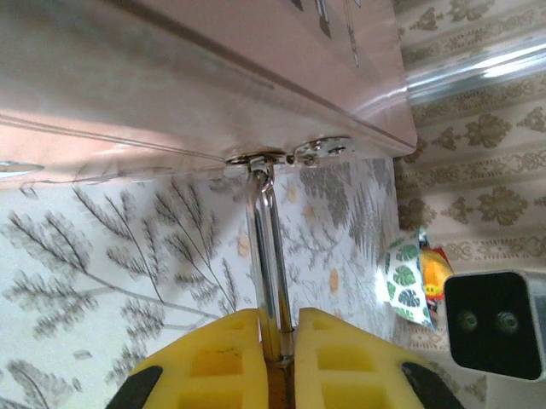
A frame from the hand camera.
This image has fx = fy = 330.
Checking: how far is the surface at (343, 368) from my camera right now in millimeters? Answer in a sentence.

The distance between the lens and the surface at (343, 368) is 72 mm.

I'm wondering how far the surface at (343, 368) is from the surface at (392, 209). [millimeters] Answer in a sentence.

The straight-line distance between the surface at (392, 209) and the surface at (343, 368) is 492 mm.

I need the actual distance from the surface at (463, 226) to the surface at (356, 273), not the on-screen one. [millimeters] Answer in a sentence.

A string stretched from the surface at (463, 226) to the surface at (356, 273) would measure 342 mm.

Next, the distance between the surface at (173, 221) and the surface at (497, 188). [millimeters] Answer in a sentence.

The segment joining the surface at (173, 221) and the surface at (497, 188) has a length of 595 mm.

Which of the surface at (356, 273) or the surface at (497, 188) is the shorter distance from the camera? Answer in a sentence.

Measured from the camera, the closer of the surface at (356, 273) and the surface at (497, 188) is the surface at (356, 273).

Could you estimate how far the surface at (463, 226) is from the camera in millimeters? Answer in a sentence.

As far as I can tell, the surface at (463, 226) is 570 mm from the camera.

